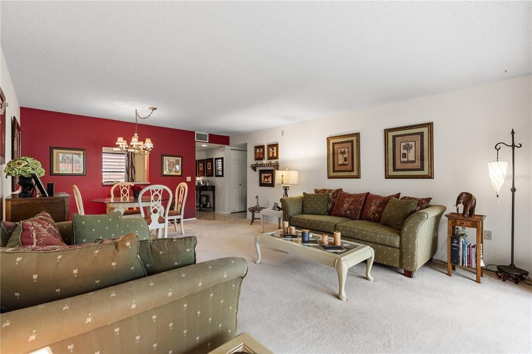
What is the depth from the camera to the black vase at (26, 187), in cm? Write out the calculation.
Edge pixels: (23, 176), (23, 197)
Real size across the line of sight ≈ 22.0 cm
Size in the image = 197 - 176 = 21 px
Focal length ≈ 250 px
Distance = focal length × real size / size in the image = 250 × 22.0 / 21 = 261.9 cm
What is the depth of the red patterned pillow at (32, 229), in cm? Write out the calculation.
Edge pixels: (5, 246), (66, 244)
Real size across the line of sight ≈ 34.4 cm
Size in the image = √((66 - 5)² + (246 - 244)²) = 61 px
Distance = focal length × real size / size in the image = 250 × 34.4 / 61 = 141.0 cm
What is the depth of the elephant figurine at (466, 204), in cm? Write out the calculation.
Edge pixels: (465, 191), (465, 216)
Real size across the line of sight ≈ 29.2 cm
Size in the image = 216 - 191 = 25 px
Distance = focal length × real size / size in the image = 250 × 29.2 / 25 = 292.0 cm
